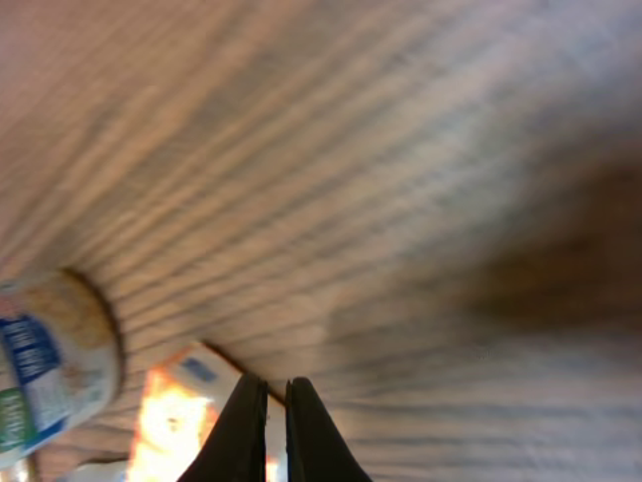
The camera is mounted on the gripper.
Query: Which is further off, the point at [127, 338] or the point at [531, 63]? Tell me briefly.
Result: I think the point at [127, 338].
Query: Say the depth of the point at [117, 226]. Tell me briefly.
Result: Maybe 0.16 m.
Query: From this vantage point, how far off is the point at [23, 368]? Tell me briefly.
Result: Approximately 0.13 m.
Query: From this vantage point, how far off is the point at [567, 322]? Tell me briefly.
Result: Its depth is about 0.10 m.
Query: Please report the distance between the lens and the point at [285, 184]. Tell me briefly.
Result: 0.13 m.
